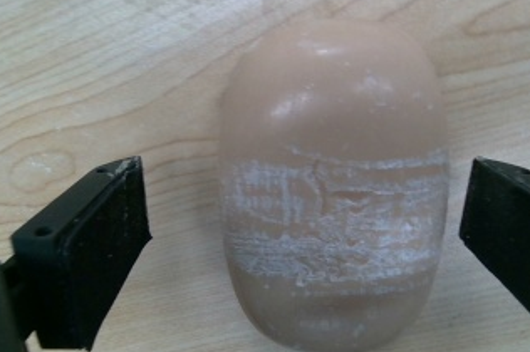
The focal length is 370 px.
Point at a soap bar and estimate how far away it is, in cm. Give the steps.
Pixel: (334, 181)
Endpoints: (220, 186), (446, 186)
Apparent span = 446 − 220 = 226 px
Real span ≈ 4.9 cm
Depth = focal length × real span / apparent span = 370 × 4.9 / 226 = 8.0 cm
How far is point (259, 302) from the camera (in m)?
0.095
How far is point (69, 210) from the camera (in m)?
0.068
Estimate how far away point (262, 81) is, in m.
0.076
